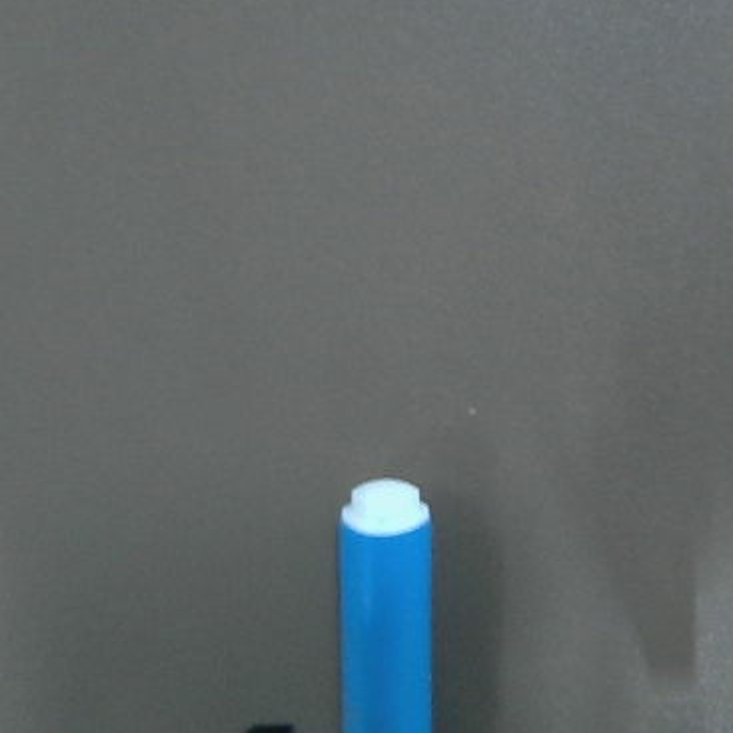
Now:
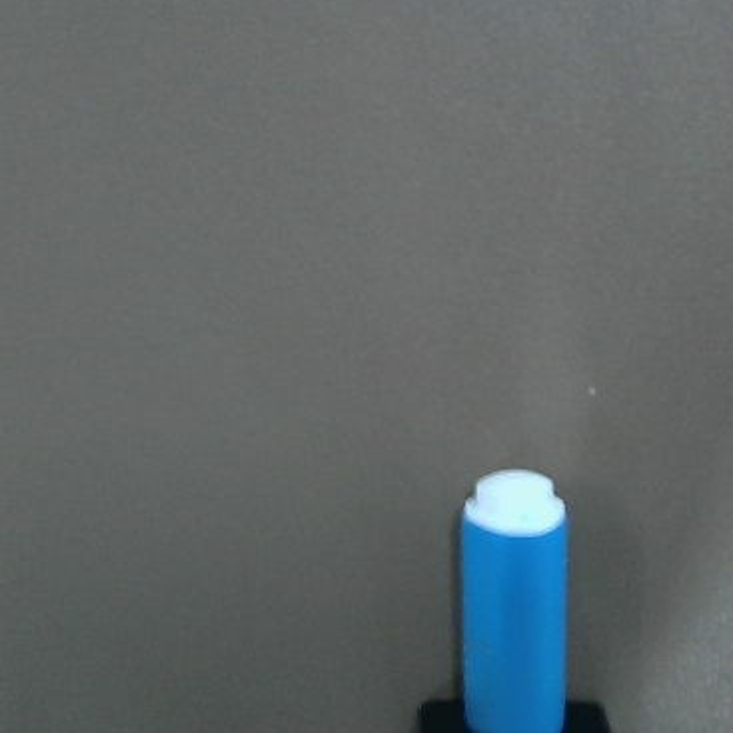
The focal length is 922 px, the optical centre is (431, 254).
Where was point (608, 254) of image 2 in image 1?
[476, 291]
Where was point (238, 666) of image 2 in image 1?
[158, 655]
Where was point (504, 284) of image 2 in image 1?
[386, 318]
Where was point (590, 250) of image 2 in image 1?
[460, 287]
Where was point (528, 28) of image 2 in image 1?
[403, 95]
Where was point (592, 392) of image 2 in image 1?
[464, 412]
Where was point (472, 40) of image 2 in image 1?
[355, 106]
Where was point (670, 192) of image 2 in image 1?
[529, 236]
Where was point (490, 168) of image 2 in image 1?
[372, 217]
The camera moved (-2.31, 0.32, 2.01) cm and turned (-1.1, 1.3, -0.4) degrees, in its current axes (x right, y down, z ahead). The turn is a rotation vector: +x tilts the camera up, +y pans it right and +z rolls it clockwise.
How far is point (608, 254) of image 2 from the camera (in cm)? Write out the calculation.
Match in image 1: (476, 291)
Lens distortion: small
With the camera's turn undone = (476, 291) rotated by (1.1, -1.3, 0.4) degrees = (455, 273)
Shift in x = 455 - 608 = -153 px
Pixels from centre = 455 - 431 = 24 px
Depth = (focal length * move right - pixels from centre * move ahead) / shift = (922 * (-2.31) - 24 * 2.01) / (-153) = (-2129.82 - 48.24) / (-153) = -2178.06 / (-153) = 14.2 cm
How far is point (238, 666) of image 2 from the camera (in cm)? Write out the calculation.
Match in image 1: (158, 655)
Lens distortion: small
With the camera's turn undone = (158, 655) rotated by (1.1, -1.3, 0.4) degrees = (135, 635)
Shift in x = 135 - 238 = -103 px
Pixels from centre = 135 - 431 = -296 px
Depth = (focal length * move right - pixels from centre * move ahead) / shift = (922 * (-2.31) - (-296) * 2.01) / (-103) = (-2129.82 - (-594.96)) / (-103) = -1534.86 / (-103) = 14.9 cm
